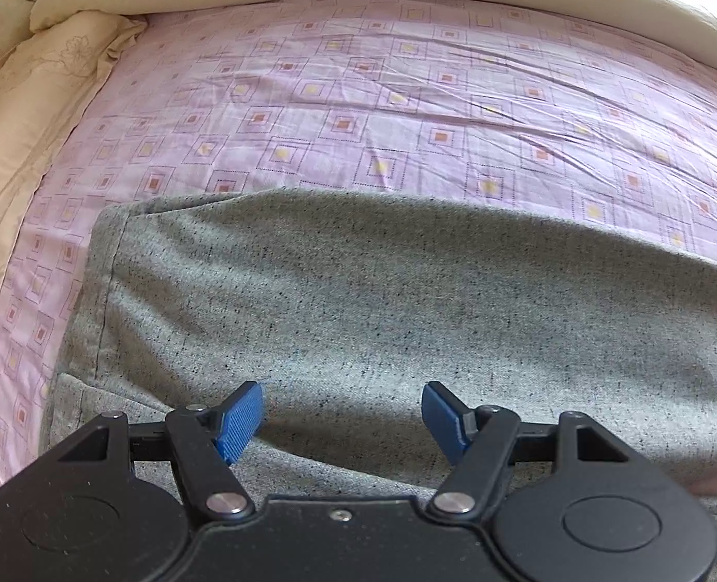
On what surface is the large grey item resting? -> A patterned pink-purple sheet, apparently on a bed.
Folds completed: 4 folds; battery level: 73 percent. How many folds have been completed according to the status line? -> 4 folds.
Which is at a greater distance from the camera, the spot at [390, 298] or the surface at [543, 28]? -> the surface at [543, 28]
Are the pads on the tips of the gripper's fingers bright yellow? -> No, they are blue.
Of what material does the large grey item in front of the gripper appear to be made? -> Woven fabric.
